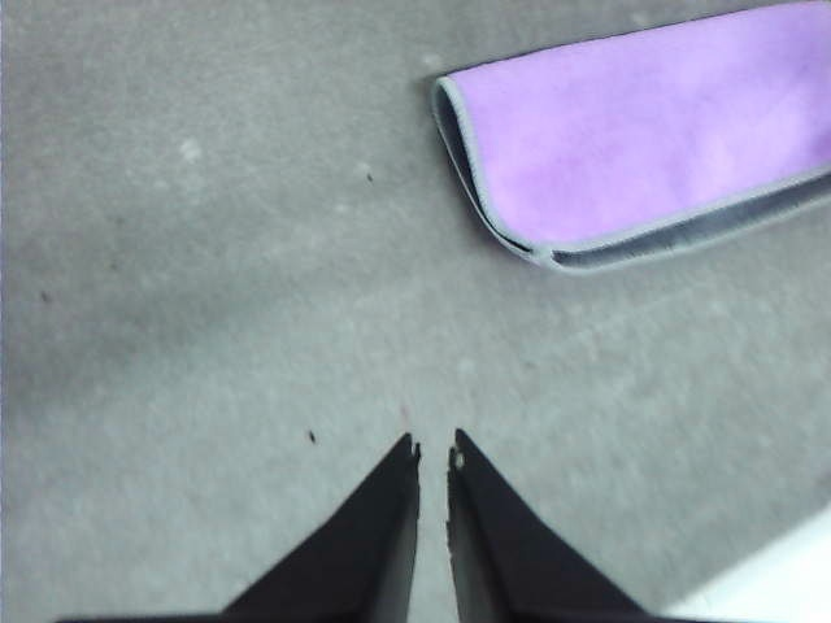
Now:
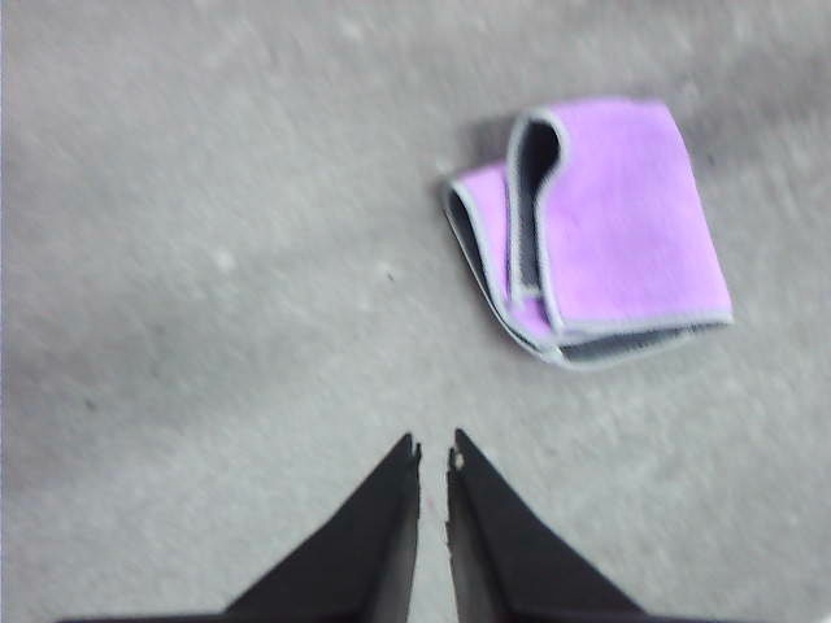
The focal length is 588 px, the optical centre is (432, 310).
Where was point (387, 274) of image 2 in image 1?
[366, 174]
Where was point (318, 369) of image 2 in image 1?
[291, 271]
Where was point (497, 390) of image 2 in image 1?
[478, 301]
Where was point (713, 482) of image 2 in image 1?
[689, 401]
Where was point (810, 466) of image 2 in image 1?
[787, 390]
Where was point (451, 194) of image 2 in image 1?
[439, 92]
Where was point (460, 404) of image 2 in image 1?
[438, 314]
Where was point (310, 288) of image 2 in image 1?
[284, 185]
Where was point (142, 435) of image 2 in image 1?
[103, 330]
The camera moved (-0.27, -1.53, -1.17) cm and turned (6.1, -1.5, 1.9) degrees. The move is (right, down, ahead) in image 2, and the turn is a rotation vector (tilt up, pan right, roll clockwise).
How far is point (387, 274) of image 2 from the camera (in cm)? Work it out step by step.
In image 1: (366, 174)
Lens distortion: small
Without the rotation = (366, 174) rotated by (-6.1, 1.5, -1.9) degrees = (379, 241)
Disparity in y = 241 - 274 = -33 px
Pixels from centre = 241 - 310 = -69 px
Depth = (focal length * move down - pixels from centre * move ahead) / disparity = (588 * (-1.53) - (-69) * (-1.17)) / (-33) = (-899.64 - 80.73) / (-33) = -980.37 / (-33) = 29.7 cm
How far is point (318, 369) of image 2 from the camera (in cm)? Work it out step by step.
In image 1: (291, 271)
Lens distortion: small
Without the rotation = (291, 271) rotated by (-6.1, 1.5, -1.9) degrees = (307, 338)
Disparity in y = 338 - 369 = -31 px
Pixels from centre = 338 - 310 = 28 px
Depth = (focal length * move down - pixels from centre * move ahead) / disparity = (588 * (-1.53) - 28 * (-1.17)) / (-31) = (-899.64 - (-32.76)) / (-31) = -866.88 / (-31) = 28.0 cm
